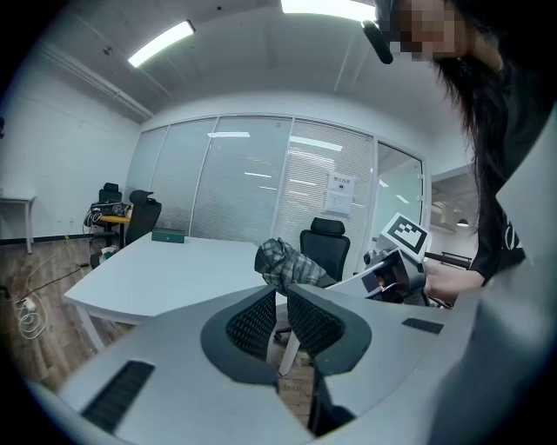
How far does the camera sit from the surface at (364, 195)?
1.368 meters
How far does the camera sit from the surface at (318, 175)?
1.413 meters
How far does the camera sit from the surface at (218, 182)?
1.517 meters
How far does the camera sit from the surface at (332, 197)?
1.396 meters
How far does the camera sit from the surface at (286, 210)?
1.450 meters
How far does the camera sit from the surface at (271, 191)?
1.465 meters
